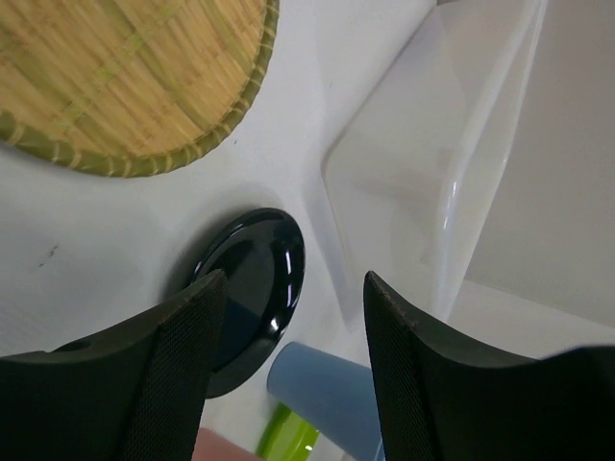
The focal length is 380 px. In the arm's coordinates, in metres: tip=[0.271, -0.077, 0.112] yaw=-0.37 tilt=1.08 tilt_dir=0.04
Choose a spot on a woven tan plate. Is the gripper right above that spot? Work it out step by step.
Woven tan plate: at (127, 88)
Where the gripper would land: (126, 216)
Offset right in the picture: about 0.008 m
Offset up in the picture: about 0.061 m
Picture right, in the arm's axes = (cos(yaw), sin(yaw)) = (cos(-0.37), sin(-0.37)) = (0.932, -0.362)
Picture up, in the arm's axes = (-sin(yaw), cos(yaw)) = (0.362, 0.932)
Move = offset right * picture right + offset up * picture up = 0.008 * (0.932, -0.362) + 0.061 * (0.362, 0.932) = (0.030, 0.054) m
Target = tip + move = (0.271, -0.077) + (0.030, 0.054) = (0.301, -0.023) m
Length of the move = sqrt(0.030^2 + 0.054^2) = 0.062 m
Lined up (within 0.02 m)? 0.062 >= 0.02, so no
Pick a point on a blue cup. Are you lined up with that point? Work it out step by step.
Blue cup: at (325, 388)
Where the gripper would land: (126, 216)
Offset right in the picture: about 0.110 m
Offset up in the picture: about -0.215 m
Picture right, in the arm's axes = (cos(yaw), sin(yaw)) = (cos(-0.37), sin(-0.37)) = (0.932, -0.362)
Picture up, in the arm's axes = (-sin(yaw), cos(yaw)) = (0.362, 0.932)
Move = offset right * picture right + offset up * picture up = 0.110 * (0.932, -0.362) + (-0.215) * (0.362, 0.932) = (0.025, -0.240) m
Target = tip + move = (0.271, -0.077) + (0.025, -0.240) = (0.296, -0.317) m
Length of the move = sqrt(0.025^2 + (-0.240)^2) = 0.241 m
Lined up (within 0.02 m)? 0.241 >= 0.02, so no
